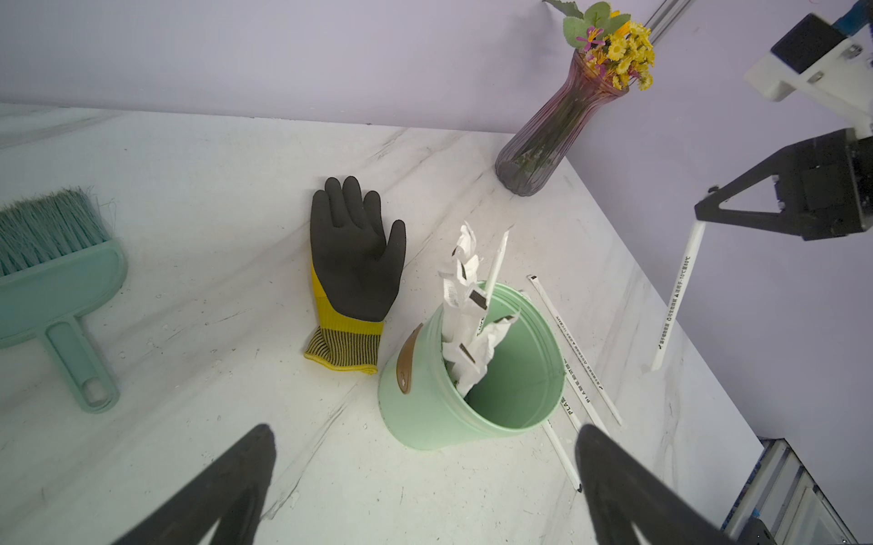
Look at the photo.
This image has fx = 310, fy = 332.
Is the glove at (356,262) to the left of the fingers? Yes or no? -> yes
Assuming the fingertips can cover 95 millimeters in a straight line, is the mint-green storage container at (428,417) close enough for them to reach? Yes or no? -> no
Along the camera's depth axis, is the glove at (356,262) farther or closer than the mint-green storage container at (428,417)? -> farther
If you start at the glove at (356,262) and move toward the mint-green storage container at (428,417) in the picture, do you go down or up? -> down
